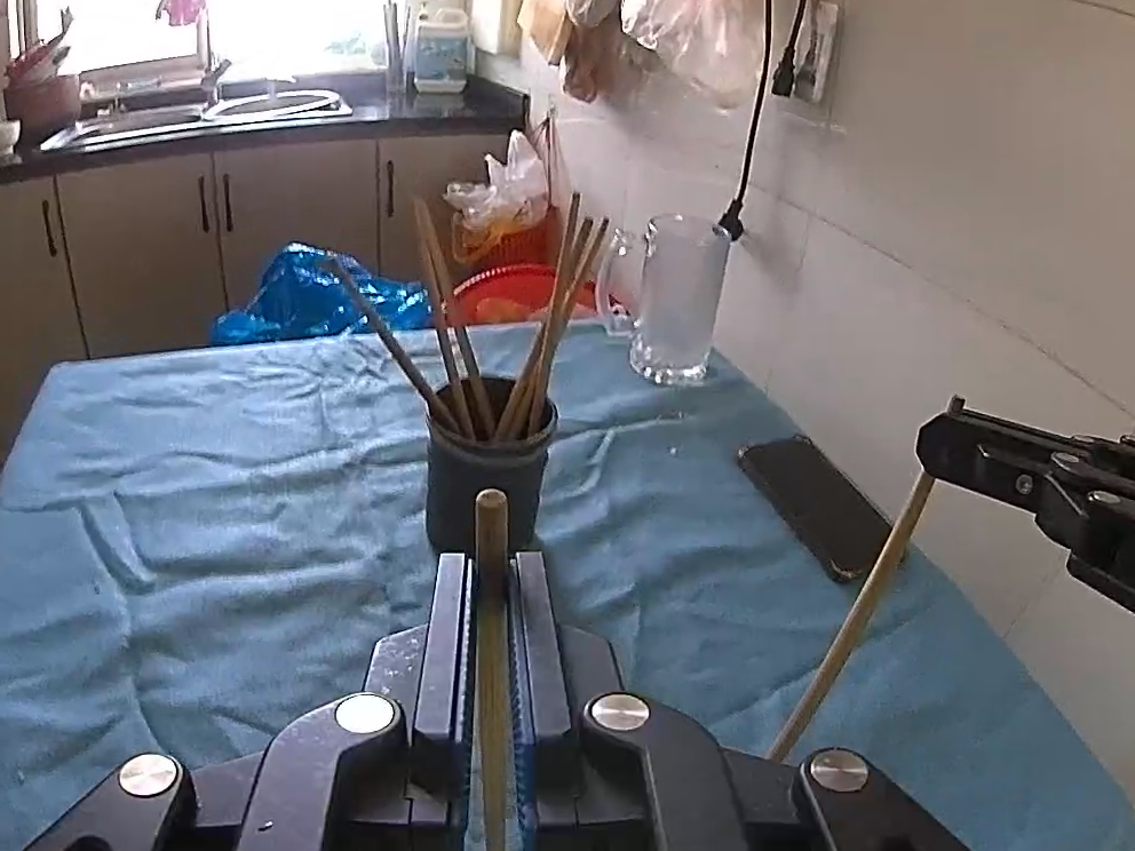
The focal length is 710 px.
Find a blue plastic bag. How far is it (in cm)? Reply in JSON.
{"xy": [298, 303], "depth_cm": 104.9}
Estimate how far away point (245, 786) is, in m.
0.068
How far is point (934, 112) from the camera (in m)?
0.543
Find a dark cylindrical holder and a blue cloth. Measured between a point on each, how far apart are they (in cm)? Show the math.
Dark cylindrical holder: pixel (462, 468), depth: about 41.9 cm
Blue cloth: pixel (201, 540), depth: about 45.5 cm
Offset across the image: about 19.4 cm
Depth offset = 45.5 - 41.9 = 3.6 cm
Total distance = sqrt(offset across the image^2 + depth offset^2) = sqrt(19.4^2 + 3.6^2) = 19.7 cm
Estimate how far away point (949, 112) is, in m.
0.525
